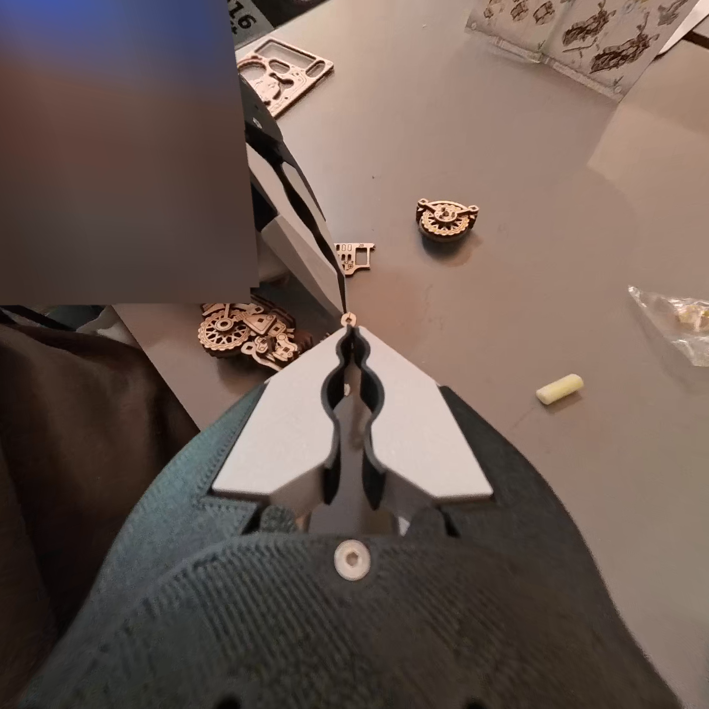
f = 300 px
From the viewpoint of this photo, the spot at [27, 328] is 21.7cm away.
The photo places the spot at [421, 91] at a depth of 29.2cm.
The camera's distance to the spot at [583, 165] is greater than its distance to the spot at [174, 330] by 3.9cm.
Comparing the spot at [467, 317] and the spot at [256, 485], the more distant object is the spot at [467, 317].
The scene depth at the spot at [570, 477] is 16.9cm.
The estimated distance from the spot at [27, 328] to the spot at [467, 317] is 31.8cm.
